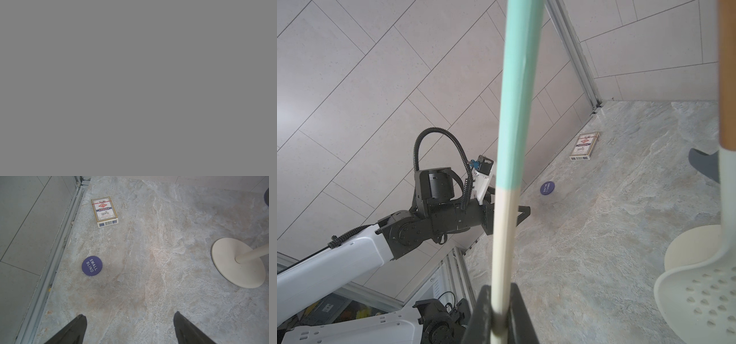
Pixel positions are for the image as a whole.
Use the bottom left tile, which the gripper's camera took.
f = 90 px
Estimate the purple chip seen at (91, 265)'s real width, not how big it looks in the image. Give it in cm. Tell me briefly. It's about 4.8 cm across.
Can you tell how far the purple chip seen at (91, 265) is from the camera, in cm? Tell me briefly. 22.2 cm, roughly.
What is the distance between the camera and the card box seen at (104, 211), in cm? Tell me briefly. That's 26.8 cm.
